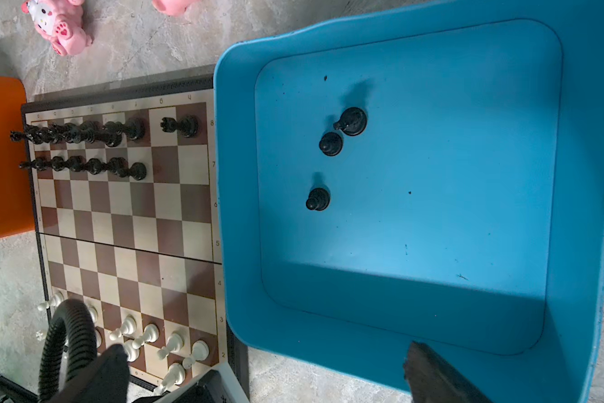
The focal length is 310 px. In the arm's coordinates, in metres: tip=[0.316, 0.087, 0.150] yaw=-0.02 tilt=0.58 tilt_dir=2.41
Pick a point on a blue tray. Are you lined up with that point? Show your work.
Blue tray: pixel (572, 154)
Spot straight below the gripper: (349, 242)
Gap right in the picture ≈ 0.109 m
Gap up in the picture ≈ 0.058 m
Picture right, in the arm's axes = (cos(yaw), sin(yaw)) = (cos(-0.02), sin(-0.02)) = (1.000, -0.020)
Picture up, in the arm's axes = (-sin(yaw), cos(yaw)) = (0.020, 1.000)
Move = gap right × picture right + gap up × picture up = 0.109 × (1.000, -0.020) + 0.058 × (0.020, 1.000) = (0.110, 0.056) m
Goal = tip + move = (0.316, 0.087) + (0.110, 0.056) = (0.426, 0.143) m
Length of the move = √(0.110² + 0.056²) = 0.123 m
Lined up (within 0.02 m)? 0.123 ≥ 0.02, so no
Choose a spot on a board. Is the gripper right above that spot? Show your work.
Board: pixel (124, 220)
Spot straight below the gripper: (349, 242)
Gap right in the picture ≈ -0.215 m
Gap up in the picture ≈ -0.002 m
Picture right, in the arm's axes = (cos(yaw), sin(yaw)) = (cos(-0.02), sin(-0.02)) = (1.000, -0.020)
Picture up, in the arm's axes = (-sin(yaw), cos(yaw)) = (0.020, 1.000)
Move = gap right × picture right + gap up × picture up = -0.215 × (1.000, -0.020) + (-0.002) × (0.020, 1.000) = (-0.215, 0.002) m
Goal = tip + move = (0.316, 0.087) + (-0.215, 0.002) = (0.101, 0.089) m
Length of the move = √((-0.215)² + 0.002²) = 0.215 m
Lined up (within 0.02 m)? 0.215 ≥ 0.02, so no
